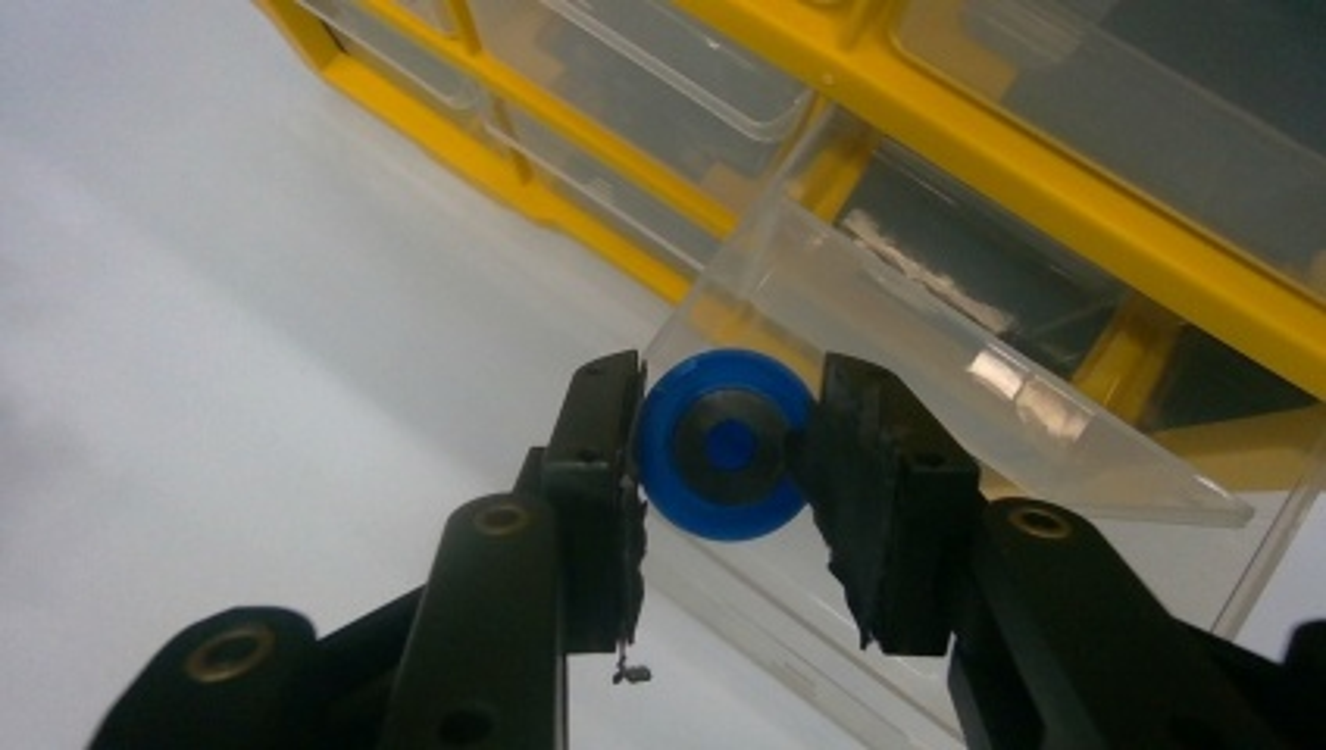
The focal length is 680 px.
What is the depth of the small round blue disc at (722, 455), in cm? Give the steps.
True size ≈ 3.2 cm
Endpoints: (718, 538), (729, 351)
Apparent size = √((729 − 718)² + (538 − 351)²) = 187 px
Depth = focal length × true size ÷ apparent size = 680 × 3.2 ÷ 187 = 11.6 cm
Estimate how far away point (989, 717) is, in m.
0.07
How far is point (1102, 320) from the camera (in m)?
0.21
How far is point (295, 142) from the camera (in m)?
0.36
